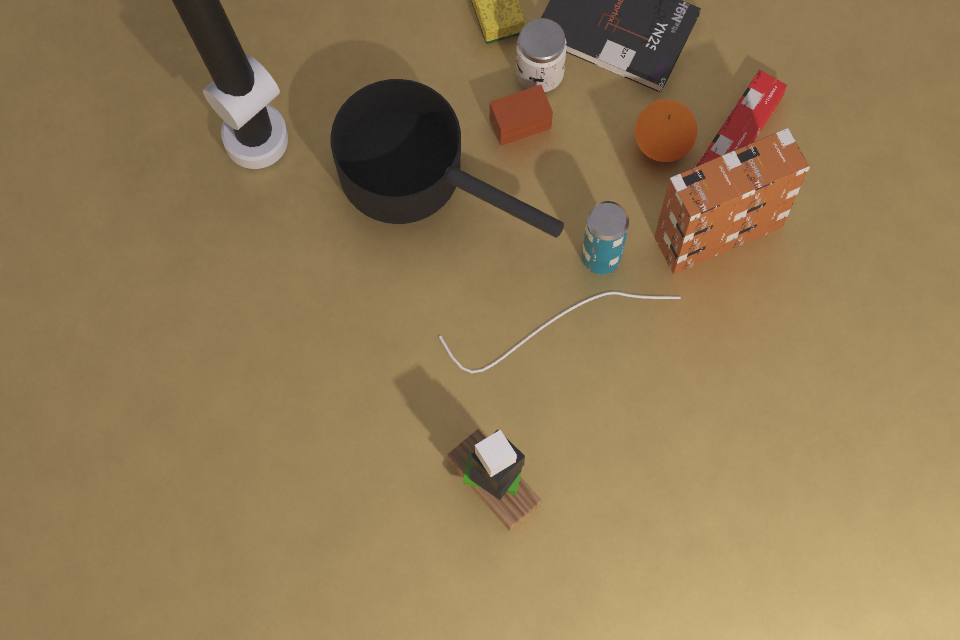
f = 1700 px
<question>Where along the depth axis is point (x=671, y=625), counting from the camera (metres)? Answer in JSON.</question>
<answer>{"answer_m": 2.11}</answer>
<question>Depth to the can at (x=605, y=237), please. In metres, please. Answer in JSON.</question>
<answer>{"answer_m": 2.13}</answer>
<question>Guess how far the box at (x=730, y=200) is from the lens. In metres, please. Answer in JSON.</question>
<answer>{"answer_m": 2.06}</answer>
<question>Which one is closer up, the block at (x=495, y=453) or the book at (x=626, y=35)? Answer in JSON.</question>
<answer>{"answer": "block"}</answer>
